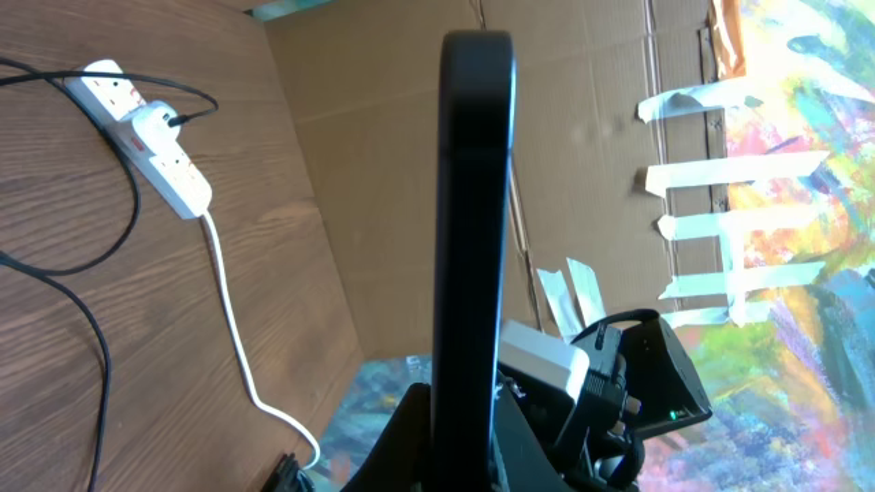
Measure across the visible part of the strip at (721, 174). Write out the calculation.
True size ≈ 33.0 cm
Edges: (645, 183), (818, 164)
Size in the image = √((818 - 645)² + (183 - 164)²) = 174 px
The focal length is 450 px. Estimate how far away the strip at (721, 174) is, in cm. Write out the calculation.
Depth = focal length × true size / size in the image = 450 × 33.0 / 174 = 85.3 cm
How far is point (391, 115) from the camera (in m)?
0.946
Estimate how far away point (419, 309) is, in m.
1.070
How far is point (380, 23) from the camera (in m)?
0.898
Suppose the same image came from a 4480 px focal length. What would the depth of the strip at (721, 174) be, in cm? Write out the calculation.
Depth = focal length × true size / size in the image = 4480 × 33.0 / 174 = 849.7 cm
